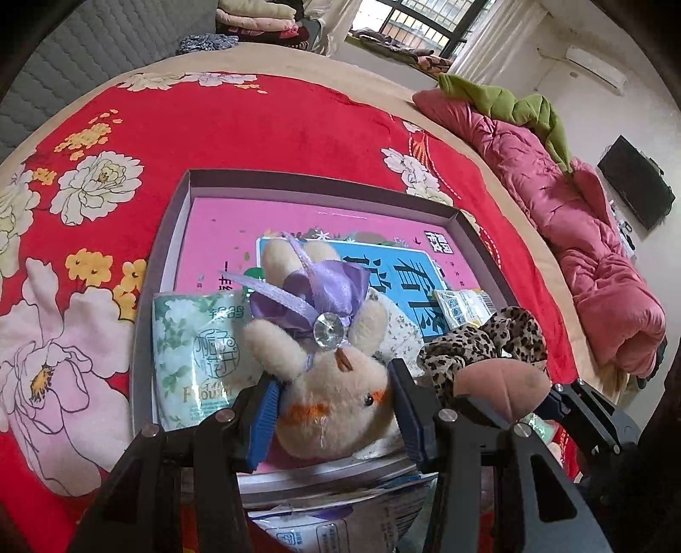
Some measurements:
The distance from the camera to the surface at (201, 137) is 22.8 cm.
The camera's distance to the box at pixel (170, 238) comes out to 14.6 cm.
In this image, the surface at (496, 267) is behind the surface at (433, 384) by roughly 9.9 cm.
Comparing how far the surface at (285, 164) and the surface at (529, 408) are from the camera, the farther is the surface at (285, 164).
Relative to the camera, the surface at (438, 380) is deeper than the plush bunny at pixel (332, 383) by 5.1 cm.
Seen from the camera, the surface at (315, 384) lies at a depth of 9.2 cm.
